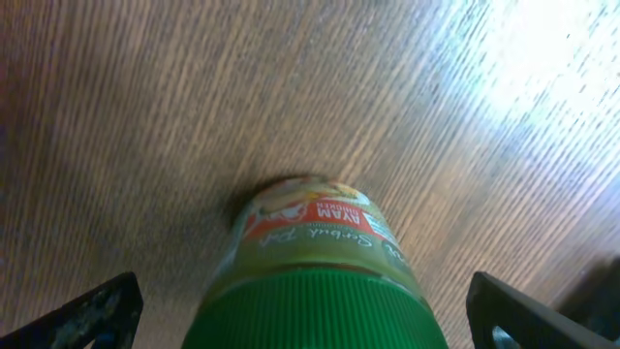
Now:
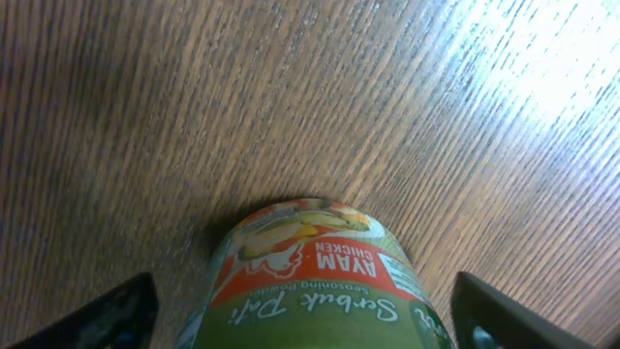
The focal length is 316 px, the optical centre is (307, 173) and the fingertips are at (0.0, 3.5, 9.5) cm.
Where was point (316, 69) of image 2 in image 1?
[318, 76]
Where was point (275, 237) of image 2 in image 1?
[286, 199]
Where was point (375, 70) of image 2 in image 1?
[364, 78]
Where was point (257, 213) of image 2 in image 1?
[271, 186]
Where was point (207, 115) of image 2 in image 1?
[234, 110]
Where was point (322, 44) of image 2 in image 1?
[323, 57]
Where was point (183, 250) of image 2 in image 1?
[210, 218]
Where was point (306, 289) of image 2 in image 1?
[310, 226]
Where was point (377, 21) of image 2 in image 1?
[365, 41]
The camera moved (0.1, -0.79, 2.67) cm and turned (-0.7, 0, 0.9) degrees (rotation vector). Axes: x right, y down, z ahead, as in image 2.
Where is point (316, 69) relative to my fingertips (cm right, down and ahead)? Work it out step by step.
Same point in image 1: (318, 76)
Lens distortion: small
Without the rotation = (318, 76) rotated by (0.7, 0, -0.9) degrees = (316, 72)
Disparity in y = 72 - 69 = 3 px, too small to triangulate
Depth ≈ 8.7 cm
Right of the camera = (x - centre x) × depth / focal length = (316 - 307) × 8.7 / 316 = 0.2 cm
Down from the camera = (y - centre y) × depth / focal length = (69 - 173) × 8.7 / 316 = -2.9 cm
From the fingertips = (right, down, depth) - fingertips = (0.2, -2.9, 8.7) - (0.0, 3.5, 9.5) = (0.2, -6.4, -0.8) cm
If I closed now, would that point be between the fingertips? no
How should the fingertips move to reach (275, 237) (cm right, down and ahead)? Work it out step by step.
Same point in image 1: (286, 199)
Lens distortion: small
Without the rotation = (286, 199) rotated by (0.7, 0, -0.9) degrees = (286, 195)
Disparity in y = 195 - 237 = -42 px
Pixels from centre = 195 - 173 = 22 px
Depth = (focal length × move down - pixels from centre × move ahead) / disparity = (316 × (-0.79) - 22 × 2.67) / (-42) = (-249.64 - 58.74) / (-42) = -308.38 / (-42) = 7.3 cm
Right of the camera = (x - centre x) × depth / focal length = (275 - 307) × 7.3 / 316 = -0.7 cm
Down from the camera = (y - centre y) × depth / focal length = (237 - 173) × 7.3 / 316 = 1.5 cm
From the fingertips = (right, down, depth) - fingertips = (-0.7, 1.5, 7.3) - (0.0, 3.5, 9.5) = (-0.7, -2.0, -2.2) cm
If I closed now, would that point be between the fingertips? no
